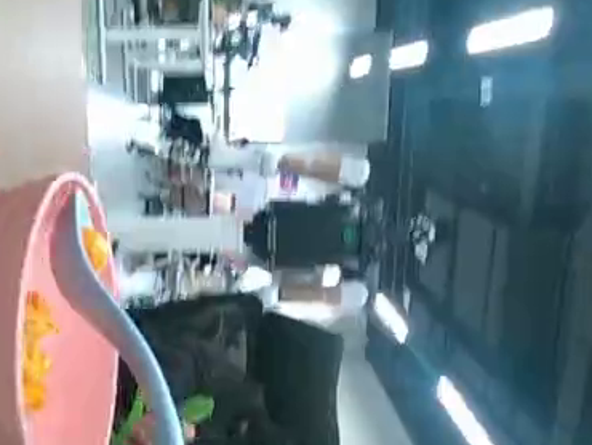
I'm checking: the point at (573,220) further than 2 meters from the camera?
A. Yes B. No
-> A. Yes
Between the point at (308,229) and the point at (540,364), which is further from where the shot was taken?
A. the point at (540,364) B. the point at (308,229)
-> A. the point at (540,364)
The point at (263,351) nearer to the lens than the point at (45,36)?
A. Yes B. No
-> B. No
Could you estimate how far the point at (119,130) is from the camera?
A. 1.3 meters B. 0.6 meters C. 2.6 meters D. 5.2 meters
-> D. 5.2 meters
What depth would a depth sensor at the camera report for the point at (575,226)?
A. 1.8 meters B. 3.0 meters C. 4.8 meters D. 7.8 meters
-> C. 4.8 meters
